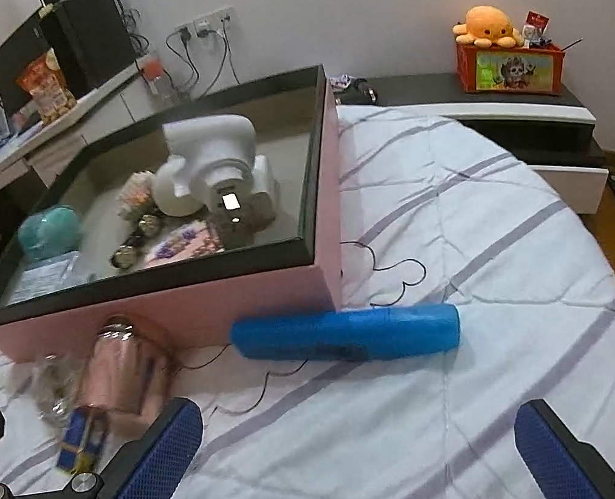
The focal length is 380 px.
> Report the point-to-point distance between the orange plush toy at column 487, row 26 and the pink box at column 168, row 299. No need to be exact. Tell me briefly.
113 centimetres
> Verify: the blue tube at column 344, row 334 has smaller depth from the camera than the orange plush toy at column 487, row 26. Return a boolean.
true
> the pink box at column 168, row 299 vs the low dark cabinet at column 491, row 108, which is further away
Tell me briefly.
I'd go with the low dark cabinet.
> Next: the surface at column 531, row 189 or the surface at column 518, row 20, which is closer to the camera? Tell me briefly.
I'd say the surface at column 531, row 189.
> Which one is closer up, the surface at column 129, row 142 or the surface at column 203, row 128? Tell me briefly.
Closer: the surface at column 203, row 128
